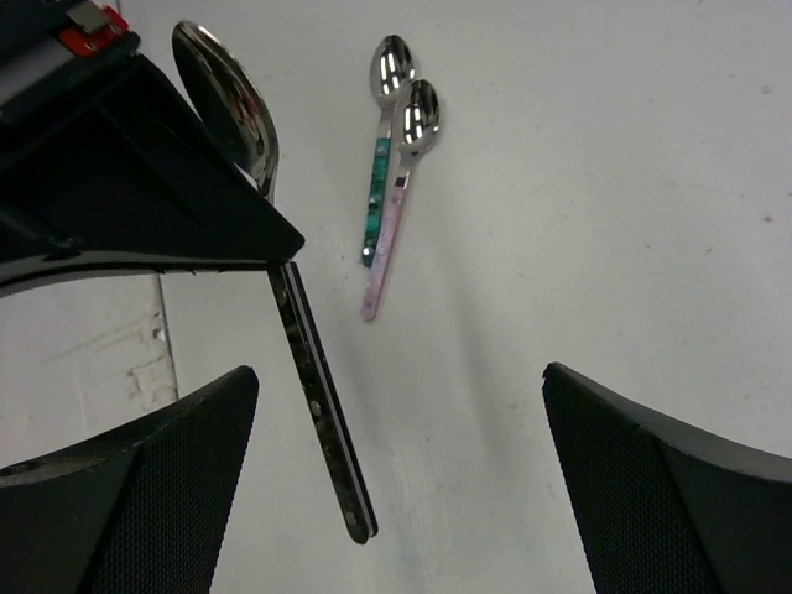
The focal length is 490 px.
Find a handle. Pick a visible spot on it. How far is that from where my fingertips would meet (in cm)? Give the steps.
Where the fingertips would meet: pixel (401, 363), depth ≈ 14.9 cm
Handle: pixel (285, 279), depth ≈ 19.2 cm
Ahead = object depth − fingertip depth = 19.2 − 14.9 = 4.3 cm
Right of the fingertips ≈ -4.6 cm
Down from the fingertips ≈ -2.8 cm
Distance = √(ahead² + right² + down²) = √(4.3² + (-4.6)² + (-2.8)²) = 6.9 cm
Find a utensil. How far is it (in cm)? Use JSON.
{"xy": [229, 104], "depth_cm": 18.6}
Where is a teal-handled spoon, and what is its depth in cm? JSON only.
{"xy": [391, 77], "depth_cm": 42.6}
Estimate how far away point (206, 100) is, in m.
0.19
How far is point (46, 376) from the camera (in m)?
0.45
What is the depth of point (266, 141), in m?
0.20
